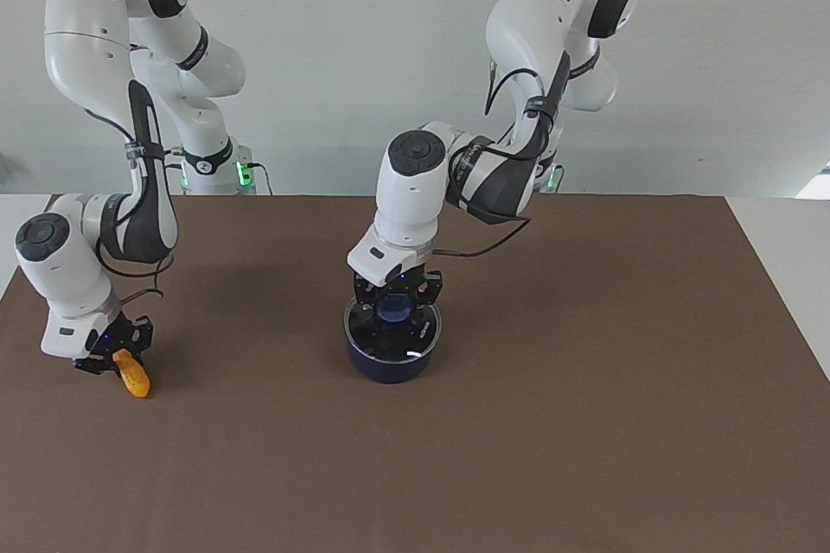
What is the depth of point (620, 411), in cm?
93.1
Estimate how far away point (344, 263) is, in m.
1.127
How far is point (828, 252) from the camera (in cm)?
117.3
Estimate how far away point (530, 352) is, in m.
1.002
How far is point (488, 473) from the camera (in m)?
0.867
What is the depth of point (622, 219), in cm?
120.6
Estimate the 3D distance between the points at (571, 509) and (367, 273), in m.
0.504
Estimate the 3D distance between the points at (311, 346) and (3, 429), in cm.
54.0
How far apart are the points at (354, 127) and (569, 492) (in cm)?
138.5
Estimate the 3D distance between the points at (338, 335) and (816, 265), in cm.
104.5
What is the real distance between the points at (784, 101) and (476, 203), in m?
1.779
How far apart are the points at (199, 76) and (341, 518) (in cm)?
88.9
